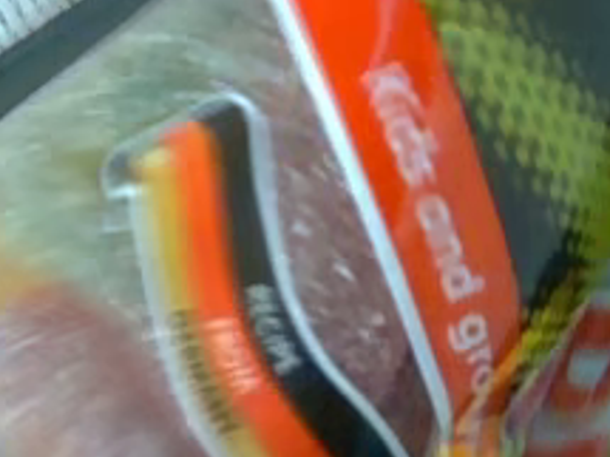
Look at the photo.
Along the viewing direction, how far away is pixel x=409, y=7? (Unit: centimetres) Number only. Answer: 8.5
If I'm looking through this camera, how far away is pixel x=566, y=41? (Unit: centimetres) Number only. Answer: 9.2
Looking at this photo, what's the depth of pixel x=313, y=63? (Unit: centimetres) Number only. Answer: 8.3
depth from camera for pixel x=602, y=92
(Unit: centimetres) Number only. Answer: 9.4
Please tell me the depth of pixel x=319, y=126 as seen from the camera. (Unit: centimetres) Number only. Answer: 8.3
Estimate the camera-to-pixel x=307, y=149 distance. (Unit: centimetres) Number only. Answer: 8.2
